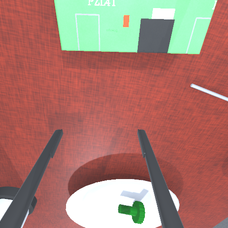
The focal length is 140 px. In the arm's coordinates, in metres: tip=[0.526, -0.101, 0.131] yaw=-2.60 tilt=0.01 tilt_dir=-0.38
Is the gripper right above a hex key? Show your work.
Hex key: pixel (221, 96)
Where the gripper would land: (103, 105)
Error right in the picture ≈ 0.145 m
Error up in the picture ≈ 0.014 m
Picture right, in the arm's axes = (cos(yaw), sin(yaw)) = (cos(-2.60), sin(-2.60)) = (-0.857, -0.516)
Picture up, in the arm's axes = (-sin(yaw), cos(yaw)) = (0.516, -0.857)
Move = error right × picture right + error up × picture up = 0.145 × (-0.857, -0.516) + 0.014 × (0.516, -0.857) = (-0.117, -0.087) m
Target = tip + move = (0.526, -0.101) + (-0.117, -0.087) = (0.409, -0.188) m
Distance to move = √((-0.117)² + (-0.087)²) = 0.146 m
Lined up (within 0.02 m)? 0.146 ≥ 0.02, so no
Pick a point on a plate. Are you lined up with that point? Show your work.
Plate: pixel (107, 201)
Where the gripper would land: (103, 105)
Error right in the picture ≈ 0.002 m
Error up in the picture ≈ -0.235 m
Picture right, in the arm's axes = (cos(yaw), sin(yaw)) = (cos(-2.60), sin(-2.60)) = (-0.857, -0.516)
Picture up, in the arm's axes = (-sin(yaw), cos(yaw)) = (0.516, -0.857)
Move = error right × picture right + error up × picture up = 0.002 × (-0.857, -0.516) + (-0.235) × (0.516, -0.857) = (-0.123, 0.200) m
Target = tip + move = (0.526, -0.101) + (-0.123, 0.200) = (0.403, 0.099) m
Distance to move = √((-0.123)² + 0.200²) = 0.235 m
Lined up (within 0.02 m)? 0.235 ≥ 0.02, so no
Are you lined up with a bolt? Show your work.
Bolt: pixel (134, 211)
Where the gripper would land: (103, 105)
Error right in the picture ≈ 0.058 m
Error up in the picture ≈ -0.228 m
Picture right, in the arm's axes = (cos(yaw), sin(yaw)) = (cos(-2.60), sin(-2.60)) = (-0.857, -0.516)
Picture up, in the arm's axes = (-sin(yaw), cos(yaw)) = (0.516, -0.857)
Move = error right × picture right + error up × picture up = 0.058 × (-0.857, -0.516) + (-0.228) × (0.516, -0.857) = (-0.167, 0.165) m
Target = tip + move = (0.526, -0.101) + (-0.167, 0.165) = (0.359, 0.064) m
Distance to move = √((-0.167)² + 0.165²) = 0.235 m
Lined up (within 0.02 m)? 0.235 ≥ 0.02, so no
